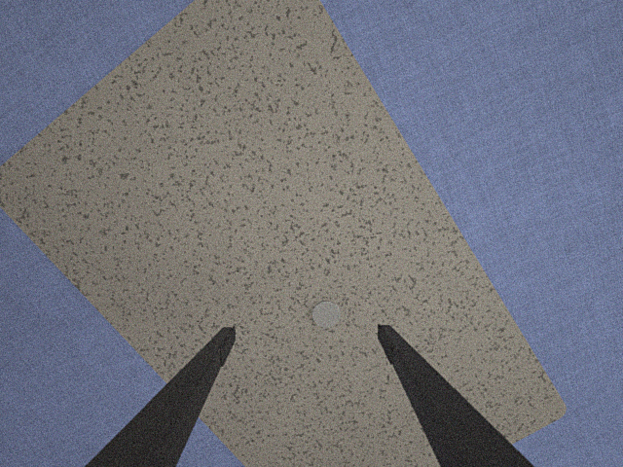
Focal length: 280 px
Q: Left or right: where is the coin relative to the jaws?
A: right
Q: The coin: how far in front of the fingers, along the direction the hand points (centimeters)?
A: about 6.8 cm
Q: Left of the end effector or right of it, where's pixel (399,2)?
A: right
